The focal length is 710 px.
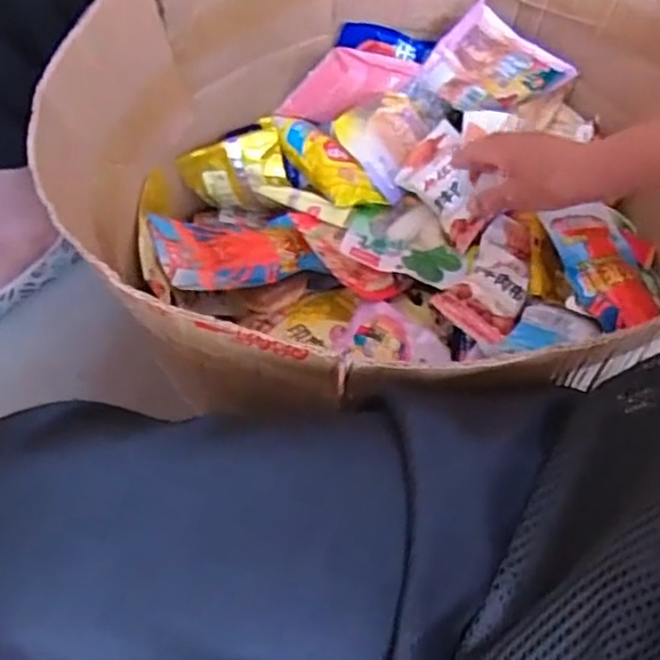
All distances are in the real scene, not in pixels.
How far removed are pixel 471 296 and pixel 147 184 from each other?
0.986 ft

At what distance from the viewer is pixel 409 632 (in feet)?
0.89

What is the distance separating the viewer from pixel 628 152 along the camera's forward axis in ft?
1.51

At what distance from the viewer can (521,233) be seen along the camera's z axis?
25.90 inches

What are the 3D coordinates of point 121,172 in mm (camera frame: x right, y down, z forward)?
(-175, -132, 591)

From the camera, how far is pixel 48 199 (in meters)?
0.42

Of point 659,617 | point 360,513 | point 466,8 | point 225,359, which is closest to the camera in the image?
point 659,617

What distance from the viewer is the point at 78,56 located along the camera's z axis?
19.28 inches

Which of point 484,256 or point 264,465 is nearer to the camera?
point 264,465

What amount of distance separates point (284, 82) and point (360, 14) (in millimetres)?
104

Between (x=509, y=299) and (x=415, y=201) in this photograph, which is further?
(x=415, y=201)

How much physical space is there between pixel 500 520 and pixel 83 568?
0.16 metres

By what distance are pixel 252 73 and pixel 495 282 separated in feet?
1.04

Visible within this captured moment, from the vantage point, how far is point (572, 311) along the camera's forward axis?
60.1 cm

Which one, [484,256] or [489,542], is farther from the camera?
[484,256]

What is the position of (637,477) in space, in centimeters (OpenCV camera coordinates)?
(12.1, 5.8, 27.7)

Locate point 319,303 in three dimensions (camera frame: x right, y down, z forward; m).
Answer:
(-0.010, -0.025, 0.666)

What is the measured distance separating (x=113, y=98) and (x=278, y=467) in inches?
15.65

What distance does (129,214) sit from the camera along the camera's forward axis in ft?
1.95

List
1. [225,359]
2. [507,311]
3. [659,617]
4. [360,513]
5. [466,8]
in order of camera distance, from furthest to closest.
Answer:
[466,8]
[507,311]
[225,359]
[360,513]
[659,617]

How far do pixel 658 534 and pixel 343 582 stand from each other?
11.7 centimetres

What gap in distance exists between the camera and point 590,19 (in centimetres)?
63.3

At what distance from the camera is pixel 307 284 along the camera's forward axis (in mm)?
674
